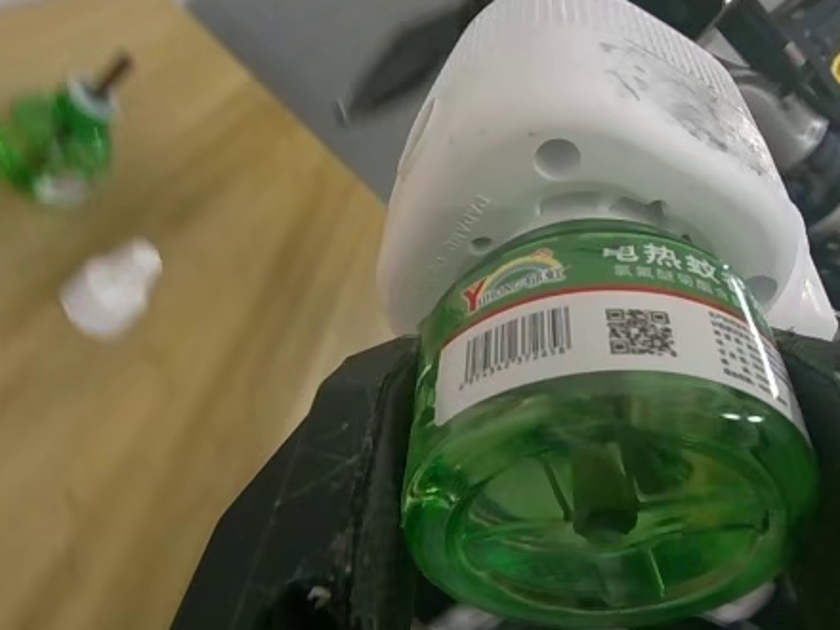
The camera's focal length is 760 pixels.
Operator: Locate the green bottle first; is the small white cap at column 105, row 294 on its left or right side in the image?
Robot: Left
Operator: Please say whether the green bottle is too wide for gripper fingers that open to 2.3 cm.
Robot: Yes
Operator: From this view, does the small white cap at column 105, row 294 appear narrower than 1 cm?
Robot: No
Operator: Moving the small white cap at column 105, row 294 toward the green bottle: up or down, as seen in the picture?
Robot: Down
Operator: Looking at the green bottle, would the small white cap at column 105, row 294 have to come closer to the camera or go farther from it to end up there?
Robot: Closer
